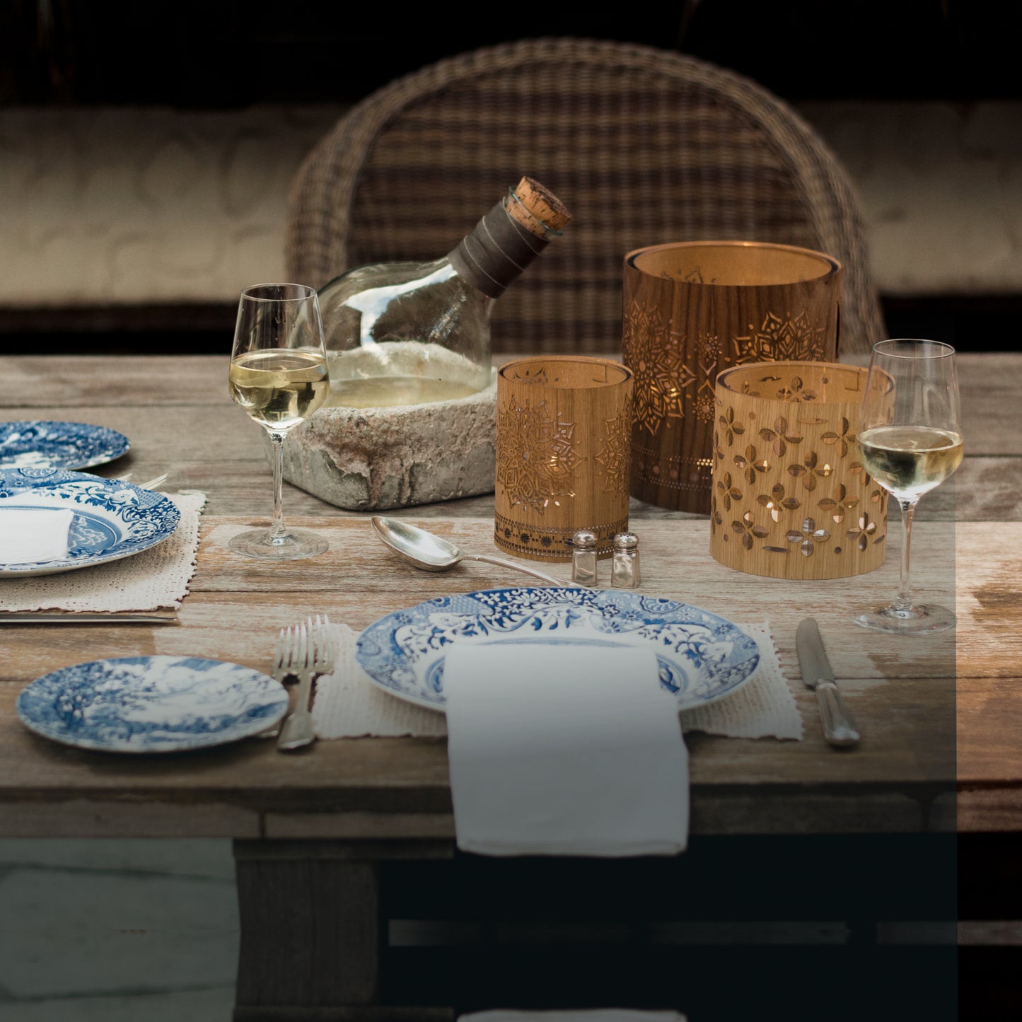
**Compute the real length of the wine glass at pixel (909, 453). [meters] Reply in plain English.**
That's around 0.21 meters.

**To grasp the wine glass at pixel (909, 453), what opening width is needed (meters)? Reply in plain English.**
It measures about 0.07 meters.

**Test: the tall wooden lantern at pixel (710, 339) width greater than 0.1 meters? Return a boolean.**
true

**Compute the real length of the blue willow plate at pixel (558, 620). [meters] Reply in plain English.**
It comes to about 0.27 meters.

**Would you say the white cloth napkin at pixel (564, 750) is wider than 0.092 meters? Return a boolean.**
true

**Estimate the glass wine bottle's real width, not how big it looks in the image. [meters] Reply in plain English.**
0.13 meters wide.

